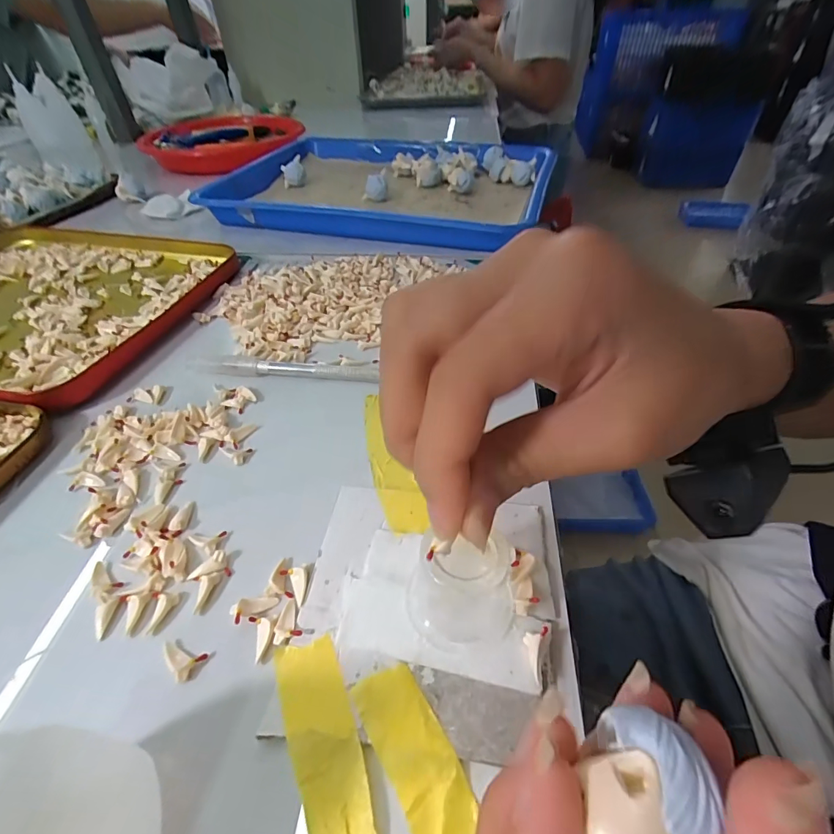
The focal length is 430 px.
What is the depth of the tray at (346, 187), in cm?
46.5
